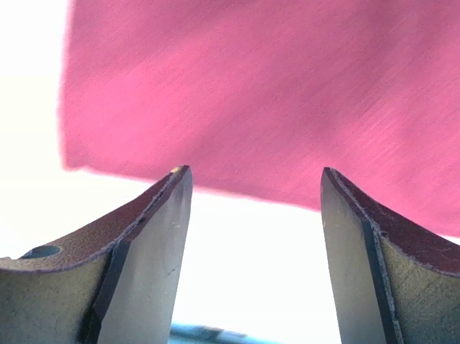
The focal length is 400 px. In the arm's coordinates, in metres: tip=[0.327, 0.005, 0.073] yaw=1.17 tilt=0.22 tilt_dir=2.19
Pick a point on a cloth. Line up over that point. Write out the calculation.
Cloth: at (393, 40)
Where the gripper would land: (242, 83)
Gap right in the picture ≈ 0.072 m
Gap up in the picture ≈ 0.021 m
Picture right, in the arm's axes = (cos(yaw), sin(yaw)) = (cos(1.17), sin(1.17)) = (0.390, 0.921)
Picture up, in the arm's axes = (-sin(yaw), cos(yaw)) = (-0.921, 0.390)
Move = gap right · picture right + gap up · picture up = 0.072 · (0.390, 0.921) + 0.021 · (-0.921, 0.390) = (0.009, 0.075) m
New position = tip + move = (0.327, 0.005) + (0.009, 0.075) = (0.336, 0.080) m
Length of the move = √(0.009² + 0.075²) = 0.076 m
Lined up to begin with (within 0.02 m)? 0.076 ≥ 0.02, so no
